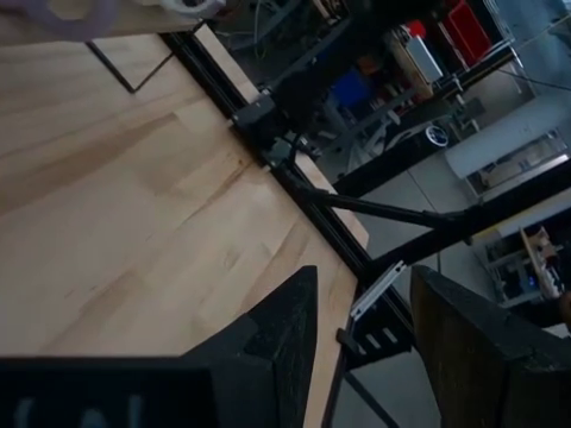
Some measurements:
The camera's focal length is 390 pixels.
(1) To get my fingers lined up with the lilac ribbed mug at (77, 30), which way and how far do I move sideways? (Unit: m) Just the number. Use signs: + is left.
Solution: 0.195
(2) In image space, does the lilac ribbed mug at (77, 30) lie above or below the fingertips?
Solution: above
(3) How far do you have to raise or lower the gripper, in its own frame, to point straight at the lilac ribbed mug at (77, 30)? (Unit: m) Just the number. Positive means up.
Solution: 0.089
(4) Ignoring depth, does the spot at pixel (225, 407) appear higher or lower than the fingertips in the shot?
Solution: lower
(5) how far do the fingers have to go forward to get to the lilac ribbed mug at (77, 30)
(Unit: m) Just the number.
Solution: 0.208
